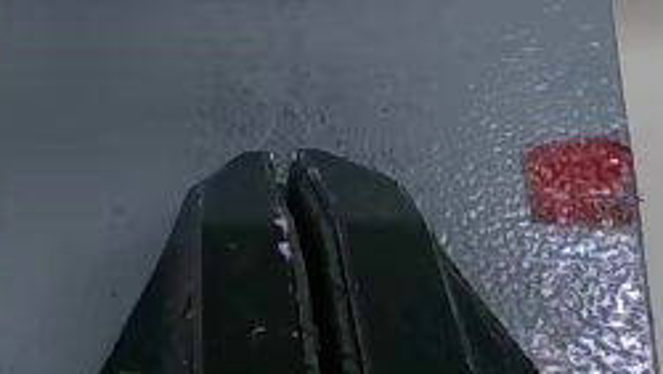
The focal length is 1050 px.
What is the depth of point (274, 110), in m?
0.108
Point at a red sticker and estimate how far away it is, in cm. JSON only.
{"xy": [582, 184], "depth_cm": 10.3}
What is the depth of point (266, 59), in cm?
11.1
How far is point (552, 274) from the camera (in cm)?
9.8
